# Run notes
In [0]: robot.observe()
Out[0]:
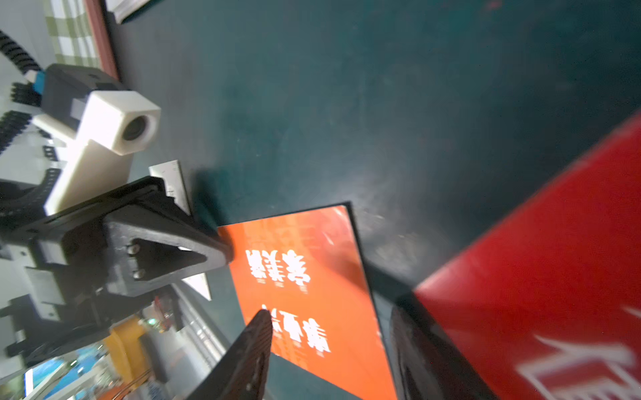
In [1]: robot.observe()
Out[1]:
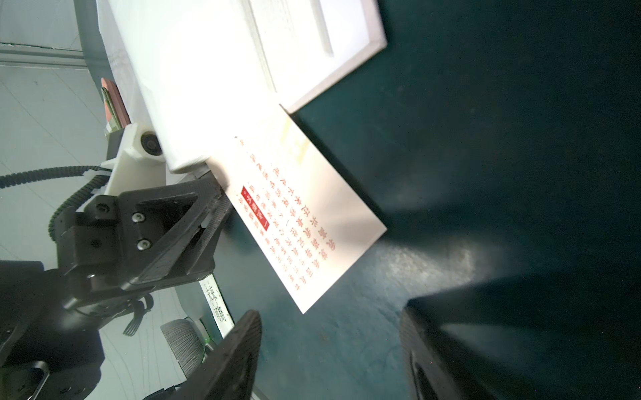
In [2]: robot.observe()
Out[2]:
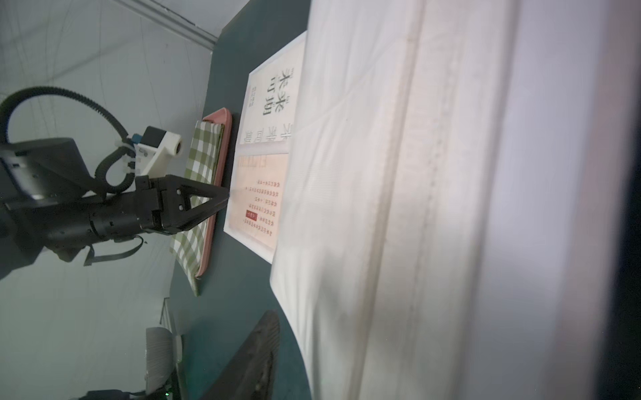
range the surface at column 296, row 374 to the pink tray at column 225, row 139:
351 millimetres
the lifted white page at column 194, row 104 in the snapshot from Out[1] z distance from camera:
151 millimetres
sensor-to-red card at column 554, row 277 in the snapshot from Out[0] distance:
63 millimetres
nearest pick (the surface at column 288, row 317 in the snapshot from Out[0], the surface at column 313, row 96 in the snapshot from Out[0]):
the surface at column 313, row 96 in the snapshot from Out[0]
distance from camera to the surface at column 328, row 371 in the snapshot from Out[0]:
136 millimetres
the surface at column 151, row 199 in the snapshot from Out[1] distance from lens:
154 millimetres
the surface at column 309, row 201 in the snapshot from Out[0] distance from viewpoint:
118 millimetres
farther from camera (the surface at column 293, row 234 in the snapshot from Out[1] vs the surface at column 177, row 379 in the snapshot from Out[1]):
the surface at column 177, row 379 in the snapshot from Out[1]
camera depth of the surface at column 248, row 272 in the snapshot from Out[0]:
172 millimetres
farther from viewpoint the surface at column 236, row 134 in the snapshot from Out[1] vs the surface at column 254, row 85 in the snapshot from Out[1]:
the surface at column 236, row 134 in the snapshot from Out[1]
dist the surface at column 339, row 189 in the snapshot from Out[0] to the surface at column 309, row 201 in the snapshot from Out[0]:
20 millimetres
